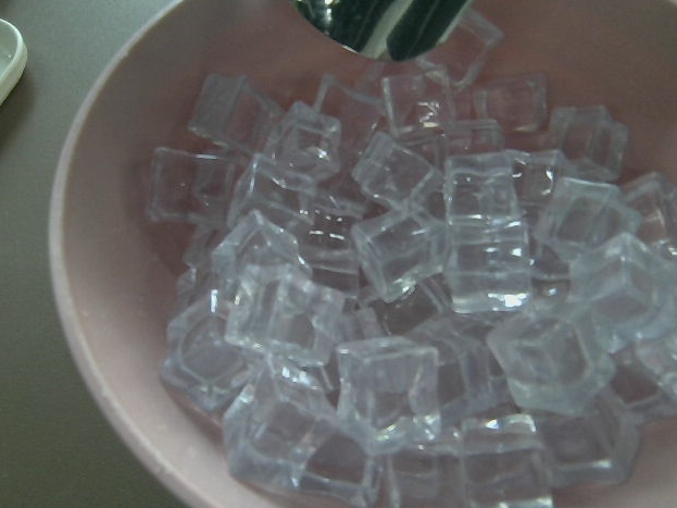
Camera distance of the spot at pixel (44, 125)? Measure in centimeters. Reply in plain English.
The spot at pixel (44, 125) sits 26.9 centimeters from the camera.
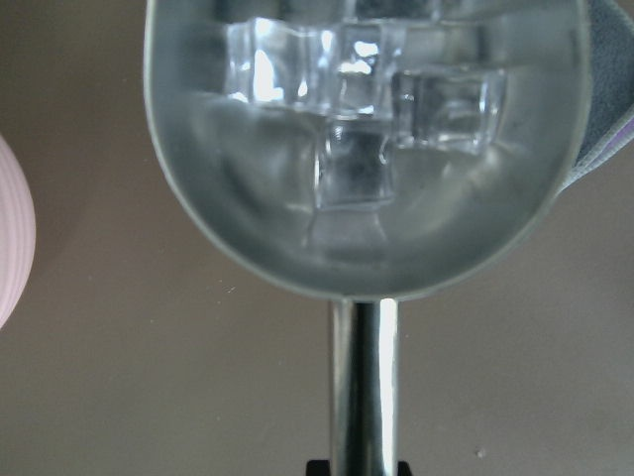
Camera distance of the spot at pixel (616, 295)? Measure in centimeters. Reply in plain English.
The spot at pixel (616, 295) sits 30.8 centimeters from the camera.
